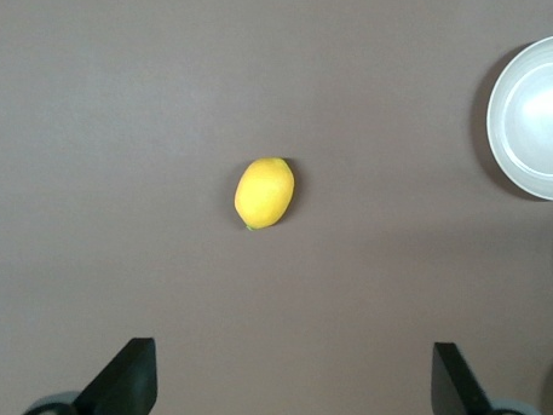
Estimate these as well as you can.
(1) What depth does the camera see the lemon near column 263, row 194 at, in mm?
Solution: Roughly 533 millimetres from the viewpoint.
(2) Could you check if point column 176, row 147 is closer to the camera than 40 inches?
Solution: Yes.
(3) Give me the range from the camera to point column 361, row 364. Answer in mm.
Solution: 610 millimetres.
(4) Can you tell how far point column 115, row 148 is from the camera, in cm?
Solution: About 59.6 centimetres.
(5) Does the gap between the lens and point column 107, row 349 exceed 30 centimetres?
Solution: Yes.
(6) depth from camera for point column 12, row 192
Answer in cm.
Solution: Approximately 61.5 centimetres.
